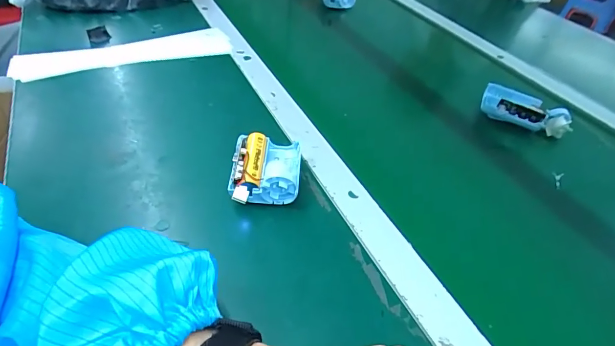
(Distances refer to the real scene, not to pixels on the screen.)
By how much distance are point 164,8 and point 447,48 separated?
2.838 ft

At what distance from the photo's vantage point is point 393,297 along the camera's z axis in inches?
13.02

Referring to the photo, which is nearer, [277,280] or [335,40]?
[277,280]

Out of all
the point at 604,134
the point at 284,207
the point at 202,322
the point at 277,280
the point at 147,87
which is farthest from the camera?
the point at 147,87

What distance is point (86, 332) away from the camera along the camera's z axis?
19.7cm

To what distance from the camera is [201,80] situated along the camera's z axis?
61.9 centimetres

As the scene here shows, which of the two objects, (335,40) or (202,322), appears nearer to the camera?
(202,322)

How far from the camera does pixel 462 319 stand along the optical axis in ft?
1.043

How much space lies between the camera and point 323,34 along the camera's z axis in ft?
3.687

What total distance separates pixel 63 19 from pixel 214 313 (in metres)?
0.707

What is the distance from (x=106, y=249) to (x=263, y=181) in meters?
0.161

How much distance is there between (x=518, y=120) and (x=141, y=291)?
516 millimetres

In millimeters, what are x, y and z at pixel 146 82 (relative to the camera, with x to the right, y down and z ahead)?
(-252, -142, 607)

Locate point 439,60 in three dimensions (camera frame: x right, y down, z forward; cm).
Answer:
(43.9, -37.5, 129.0)

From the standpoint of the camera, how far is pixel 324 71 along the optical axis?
1.292m

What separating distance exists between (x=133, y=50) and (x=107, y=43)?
40 millimetres

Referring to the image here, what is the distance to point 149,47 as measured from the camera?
2.175 feet

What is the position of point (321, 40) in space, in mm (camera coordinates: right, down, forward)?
(43, -394, 1154)

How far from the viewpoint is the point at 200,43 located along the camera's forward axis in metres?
0.679

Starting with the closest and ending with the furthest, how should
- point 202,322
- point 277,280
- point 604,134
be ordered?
point 202,322
point 277,280
point 604,134

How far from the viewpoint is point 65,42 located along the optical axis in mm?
713

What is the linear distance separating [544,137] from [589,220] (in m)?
0.137

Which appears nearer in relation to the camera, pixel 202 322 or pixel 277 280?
pixel 202 322
